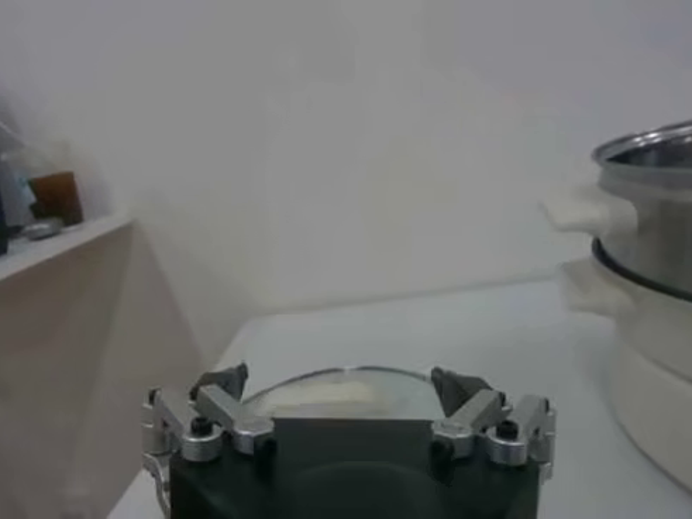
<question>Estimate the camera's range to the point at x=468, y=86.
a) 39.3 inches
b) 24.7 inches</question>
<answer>b) 24.7 inches</answer>
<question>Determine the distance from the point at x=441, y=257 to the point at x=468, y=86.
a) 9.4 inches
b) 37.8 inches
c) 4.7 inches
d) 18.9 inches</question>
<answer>a) 9.4 inches</answer>
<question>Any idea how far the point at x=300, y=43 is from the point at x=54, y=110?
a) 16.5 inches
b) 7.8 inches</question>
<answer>a) 16.5 inches</answer>
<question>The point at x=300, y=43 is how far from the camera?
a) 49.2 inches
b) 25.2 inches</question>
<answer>b) 25.2 inches</answer>
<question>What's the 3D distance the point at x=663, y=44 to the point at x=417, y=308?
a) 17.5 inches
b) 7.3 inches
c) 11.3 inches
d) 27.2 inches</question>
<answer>a) 17.5 inches</answer>
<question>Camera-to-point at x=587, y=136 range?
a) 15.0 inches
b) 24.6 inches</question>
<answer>b) 24.6 inches</answer>
